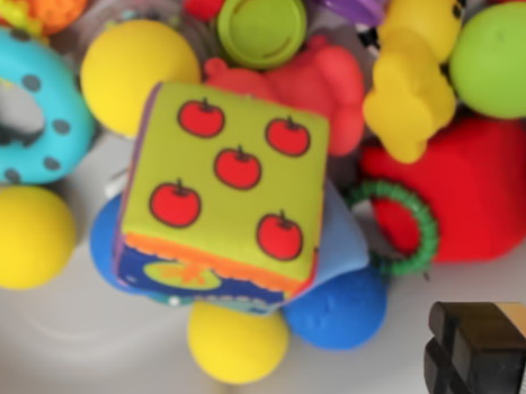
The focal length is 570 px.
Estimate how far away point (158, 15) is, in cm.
31.7
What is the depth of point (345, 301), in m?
0.311
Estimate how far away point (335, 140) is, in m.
0.298
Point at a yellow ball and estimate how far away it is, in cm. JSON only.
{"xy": [21, 231], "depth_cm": 31.6}
